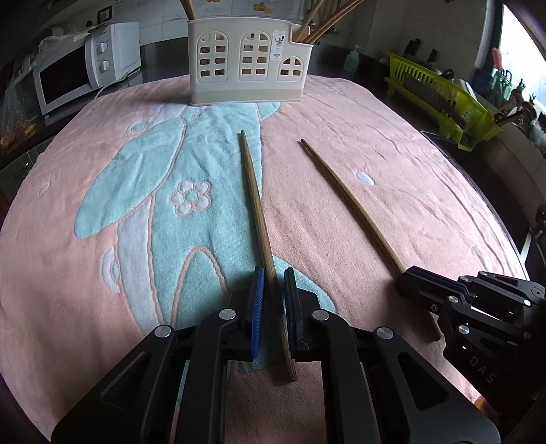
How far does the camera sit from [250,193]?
17.1 cm

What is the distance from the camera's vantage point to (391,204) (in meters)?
0.186

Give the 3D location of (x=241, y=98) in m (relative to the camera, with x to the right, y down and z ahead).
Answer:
(-0.053, -0.193, 0.291)

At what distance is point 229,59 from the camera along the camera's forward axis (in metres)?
0.233

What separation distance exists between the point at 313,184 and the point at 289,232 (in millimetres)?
61

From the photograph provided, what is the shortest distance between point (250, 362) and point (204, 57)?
347 millimetres

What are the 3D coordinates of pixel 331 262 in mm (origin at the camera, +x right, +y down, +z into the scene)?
(39, 29, 142)

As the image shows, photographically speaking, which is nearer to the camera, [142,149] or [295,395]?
[295,395]

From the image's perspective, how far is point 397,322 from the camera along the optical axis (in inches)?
4.58

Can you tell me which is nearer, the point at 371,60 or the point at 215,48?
the point at 215,48

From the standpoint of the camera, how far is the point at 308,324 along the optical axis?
7.7 centimetres

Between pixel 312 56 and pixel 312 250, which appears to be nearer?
pixel 312 250

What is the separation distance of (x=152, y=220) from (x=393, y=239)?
0.654ft

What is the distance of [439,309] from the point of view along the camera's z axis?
0.300 ft

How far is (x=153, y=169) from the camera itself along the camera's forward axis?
17.8 centimetres

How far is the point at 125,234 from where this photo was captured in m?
0.132

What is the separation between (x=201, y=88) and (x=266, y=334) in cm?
32.5
